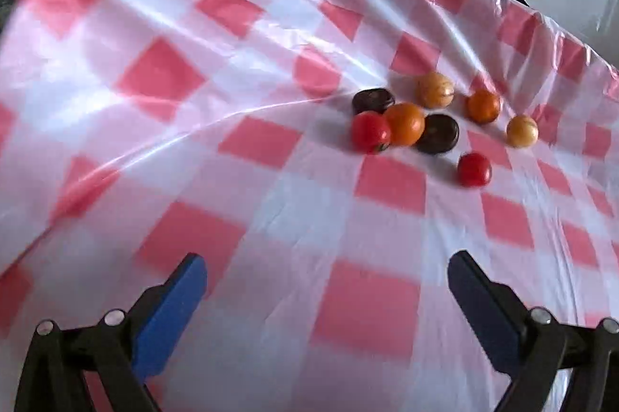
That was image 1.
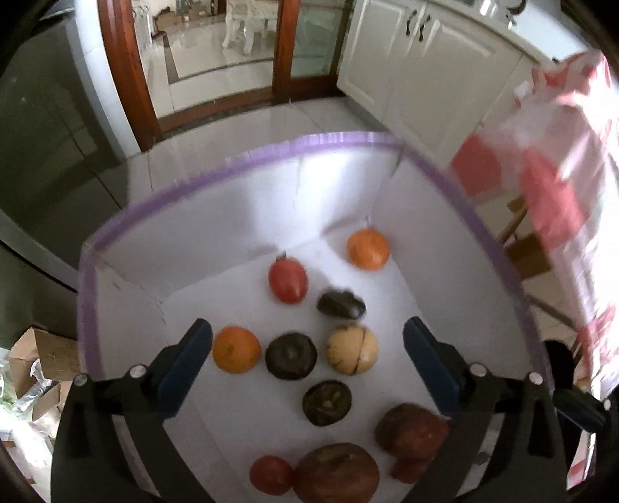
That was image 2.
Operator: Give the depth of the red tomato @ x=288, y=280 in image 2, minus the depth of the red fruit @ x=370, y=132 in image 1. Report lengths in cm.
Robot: -4.3 cm
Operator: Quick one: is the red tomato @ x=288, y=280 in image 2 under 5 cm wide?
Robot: Yes
